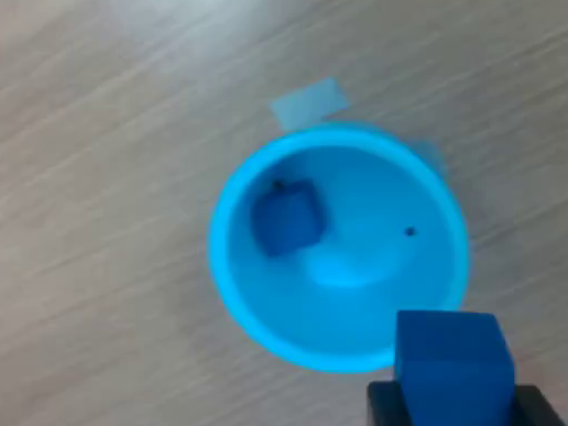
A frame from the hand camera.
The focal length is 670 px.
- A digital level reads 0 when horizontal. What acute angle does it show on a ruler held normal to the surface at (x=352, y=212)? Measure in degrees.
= 89
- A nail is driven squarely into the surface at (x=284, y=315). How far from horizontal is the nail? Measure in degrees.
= 1
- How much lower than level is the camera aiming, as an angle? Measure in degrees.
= 71
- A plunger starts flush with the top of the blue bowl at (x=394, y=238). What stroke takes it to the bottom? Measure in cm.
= 7
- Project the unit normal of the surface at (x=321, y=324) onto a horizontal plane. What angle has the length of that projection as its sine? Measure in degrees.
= 90
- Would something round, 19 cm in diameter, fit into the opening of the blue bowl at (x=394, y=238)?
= No
